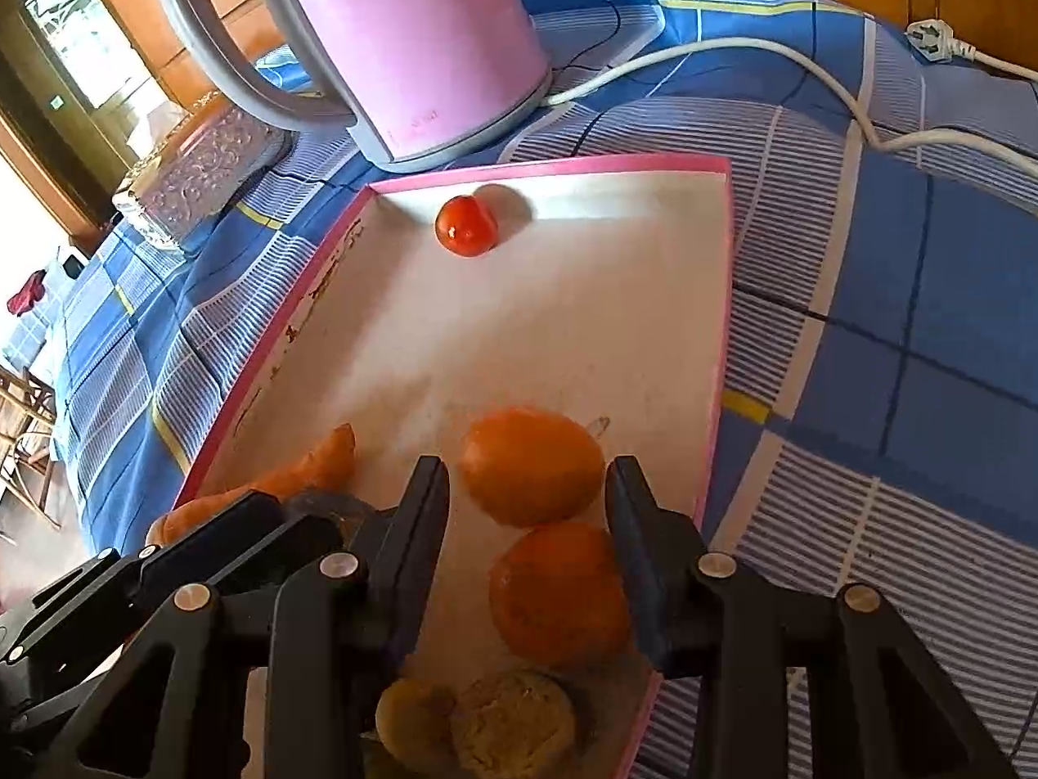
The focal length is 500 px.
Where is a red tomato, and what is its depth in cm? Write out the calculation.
Position in the image: (465, 222)
Edges: (451, 199), (479, 254)
Size in pixels = √((479 - 451)² + (254 - 199)²) = 62 px
True size ≈ 2.8 cm
Depth = focal length · true size / size in pixels = 500 · 2.8 / 62 = 22.6 cm
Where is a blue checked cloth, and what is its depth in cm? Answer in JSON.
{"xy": [942, 293], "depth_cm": 14.5}
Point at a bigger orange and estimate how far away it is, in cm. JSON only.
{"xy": [556, 585], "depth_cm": 10.4}
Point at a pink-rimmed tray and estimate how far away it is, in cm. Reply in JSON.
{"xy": [597, 308], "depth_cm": 18.9}
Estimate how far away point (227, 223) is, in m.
0.396
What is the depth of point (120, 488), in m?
0.232
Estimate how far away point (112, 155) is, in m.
2.738
